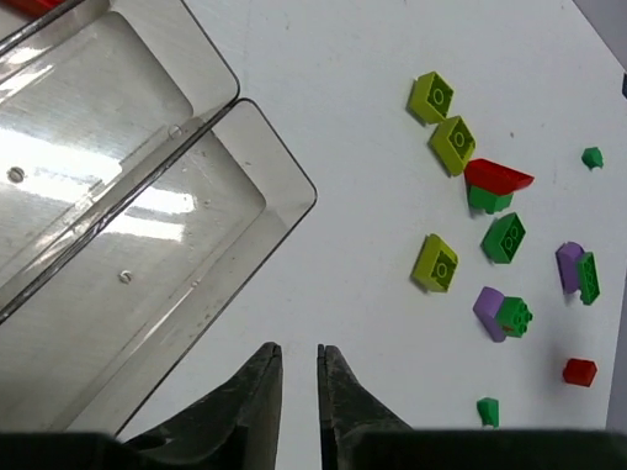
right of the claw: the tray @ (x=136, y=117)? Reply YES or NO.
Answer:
NO
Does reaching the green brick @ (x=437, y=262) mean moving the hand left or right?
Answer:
right
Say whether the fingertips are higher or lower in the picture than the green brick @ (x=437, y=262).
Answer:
lower
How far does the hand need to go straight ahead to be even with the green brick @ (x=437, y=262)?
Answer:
9.5 in
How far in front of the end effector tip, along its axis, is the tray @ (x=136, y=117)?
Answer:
7.6 in
